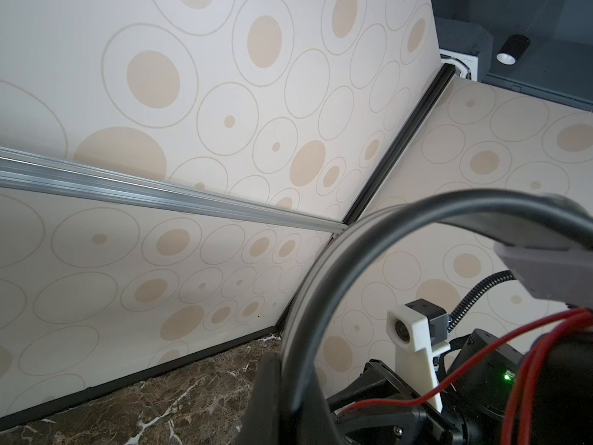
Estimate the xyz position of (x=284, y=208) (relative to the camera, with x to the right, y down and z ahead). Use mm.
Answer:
(-31, -31, 591)

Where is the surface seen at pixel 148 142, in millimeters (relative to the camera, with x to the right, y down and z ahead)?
(-196, -98, 320)

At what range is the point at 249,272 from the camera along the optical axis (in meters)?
0.651

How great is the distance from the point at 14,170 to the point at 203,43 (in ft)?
0.772

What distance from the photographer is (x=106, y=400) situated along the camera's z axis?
46.2 cm

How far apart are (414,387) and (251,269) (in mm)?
464

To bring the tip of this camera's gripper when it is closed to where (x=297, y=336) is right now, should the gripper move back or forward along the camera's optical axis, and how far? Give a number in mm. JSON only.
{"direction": "back", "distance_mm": 25}

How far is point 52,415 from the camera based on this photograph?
1.331 ft

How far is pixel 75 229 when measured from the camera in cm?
32.1

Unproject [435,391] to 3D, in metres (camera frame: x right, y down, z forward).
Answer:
(0.123, 0.140, 0.228)

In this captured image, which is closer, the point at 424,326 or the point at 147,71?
the point at 424,326

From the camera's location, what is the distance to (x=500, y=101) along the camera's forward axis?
0.654m

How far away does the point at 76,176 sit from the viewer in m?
0.261

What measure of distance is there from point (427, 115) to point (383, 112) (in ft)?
0.624

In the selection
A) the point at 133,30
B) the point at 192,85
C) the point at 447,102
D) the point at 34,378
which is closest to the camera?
the point at 133,30

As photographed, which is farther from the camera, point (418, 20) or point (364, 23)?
point (418, 20)

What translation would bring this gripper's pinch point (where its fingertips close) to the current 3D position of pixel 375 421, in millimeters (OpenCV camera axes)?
(72, 106, 120)

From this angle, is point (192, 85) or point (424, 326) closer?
point (424, 326)

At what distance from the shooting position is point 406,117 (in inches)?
29.14

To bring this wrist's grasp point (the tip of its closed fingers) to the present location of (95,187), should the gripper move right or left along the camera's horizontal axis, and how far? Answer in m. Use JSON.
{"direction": "left", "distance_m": 0.230}

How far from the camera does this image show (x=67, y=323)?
0.388m

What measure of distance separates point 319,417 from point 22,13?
34.8 cm

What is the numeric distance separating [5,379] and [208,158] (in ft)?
1.479

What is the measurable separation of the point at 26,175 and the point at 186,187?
181mm

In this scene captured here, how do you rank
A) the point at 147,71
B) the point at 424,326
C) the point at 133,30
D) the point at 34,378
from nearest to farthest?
the point at 424,326, the point at 133,30, the point at 147,71, the point at 34,378

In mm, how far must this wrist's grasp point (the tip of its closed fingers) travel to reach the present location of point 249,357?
735

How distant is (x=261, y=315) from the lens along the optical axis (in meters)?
0.838
